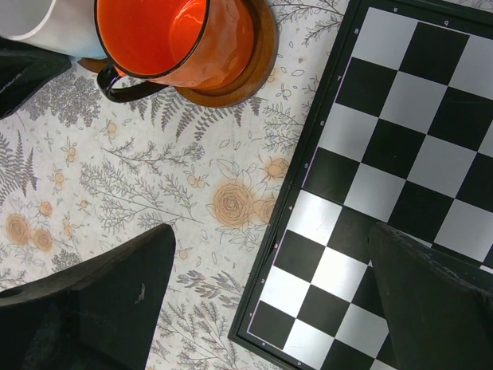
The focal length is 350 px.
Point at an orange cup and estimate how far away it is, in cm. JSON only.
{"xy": [177, 37], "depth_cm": 29.8}
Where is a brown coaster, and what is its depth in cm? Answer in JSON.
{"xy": [221, 97], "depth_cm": 30.0}
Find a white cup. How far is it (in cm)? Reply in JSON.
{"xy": [45, 21], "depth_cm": 24.3}
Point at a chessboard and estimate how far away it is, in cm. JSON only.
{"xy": [451, 151], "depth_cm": 24.2}
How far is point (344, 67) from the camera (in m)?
0.26
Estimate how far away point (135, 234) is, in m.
0.36
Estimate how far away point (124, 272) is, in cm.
10.0
